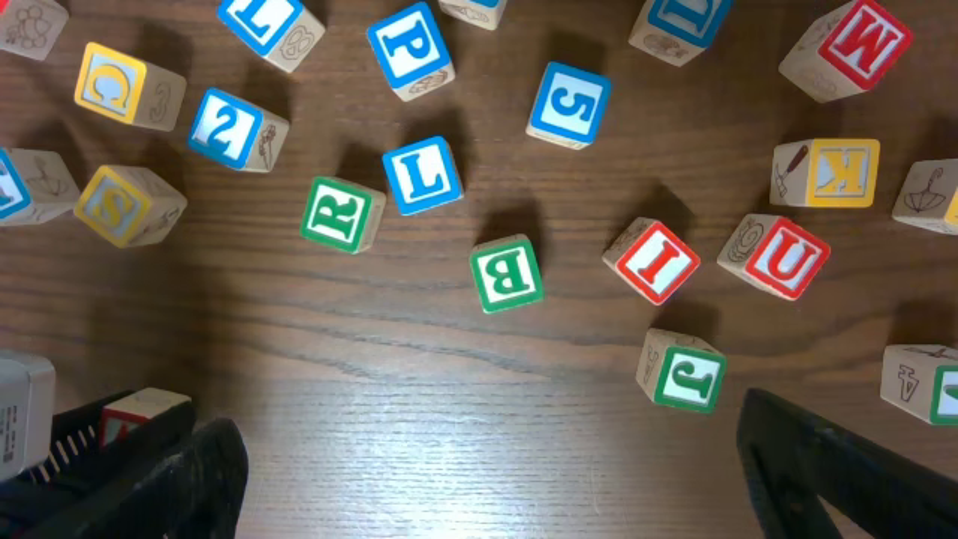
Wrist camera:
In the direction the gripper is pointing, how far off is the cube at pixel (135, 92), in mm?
164 millimetres.
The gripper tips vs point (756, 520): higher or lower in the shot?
Higher.
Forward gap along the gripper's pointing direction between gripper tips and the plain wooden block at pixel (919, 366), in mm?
125 millimetres.
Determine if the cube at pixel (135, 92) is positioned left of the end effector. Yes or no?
Yes.
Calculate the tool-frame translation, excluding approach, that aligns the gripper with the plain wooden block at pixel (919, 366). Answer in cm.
Right 21.8 centimetres, down 7.1 centimetres.
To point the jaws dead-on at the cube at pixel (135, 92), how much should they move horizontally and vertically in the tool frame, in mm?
Left 159 millimetres, up 52 millimetres.
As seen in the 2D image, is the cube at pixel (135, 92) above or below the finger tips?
Above.
